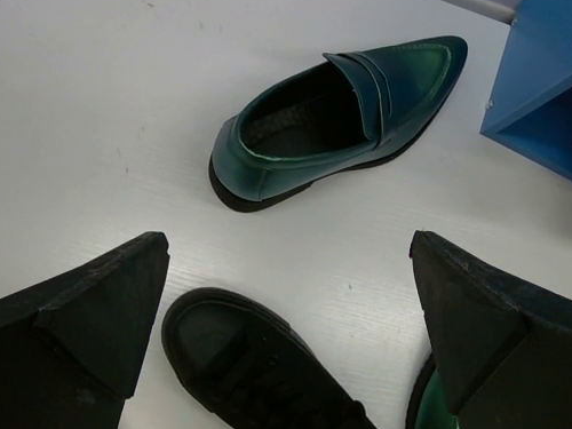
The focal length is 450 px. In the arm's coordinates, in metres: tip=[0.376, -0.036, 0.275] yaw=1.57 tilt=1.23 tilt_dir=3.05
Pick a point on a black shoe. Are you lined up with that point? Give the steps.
Black shoe: at (238, 358)
Where the gripper would land if lowered straight down: (235, 299)
Offset right in the image ≈ 0.003 m
Offset up in the image ≈ -0.044 m
Image right, in the arm's axes = (cos(yaw), sin(yaw)) = (cos(1.57), sin(1.57)) = (0.001, 1.000)
Image up, in the arm's axes = (-sin(yaw), cos(yaw)) = (-1.000, 0.001)
Move = offset right · image right + offset up · image up = 0.003 · (0.001, 1.000) + (-0.044) · (-1.000, 0.001) = (0.044, 0.003) m
Target = tip + move = (0.376, -0.036) + (0.044, 0.003) = (0.420, -0.033) m
Distance to move = √(0.044² + 0.003²) = 0.044 m
Lined up (within 0.02 m)? 0.044 ≥ 0.02, so no
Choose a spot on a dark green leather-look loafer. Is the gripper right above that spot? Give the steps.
Dark green leather-look loafer: at (355, 110)
Where the gripper would land if lowered straight down: (235, 299)
Offset right in the image ≈ 0.093 m
Offset up in the image ≈ 0.157 m
Image right, in the arm's axes = (cos(yaw), sin(yaw)) = (cos(1.57), sin(1.57)) = (0.001, 1.000)
Image up, in the arm's axes = (-sin(yaw), cos(yaw)) = (-1.000, 0.001)
Move = offset right · image right + offset up · image up = 0.093 · (0.001, 1.000) + 0.157 · (-1.000, 0.001) = (-0.157, 0.093) m
Target = tip + move = (0.376, -0.036) + (-0.157, 0.093) = (0.219, 0.057) m
Distance to move = √((-0.157)² + 0.093²) = 0.182 m
Lined up (within 0.02 m)? 0.182 ≥ 0.02, so no
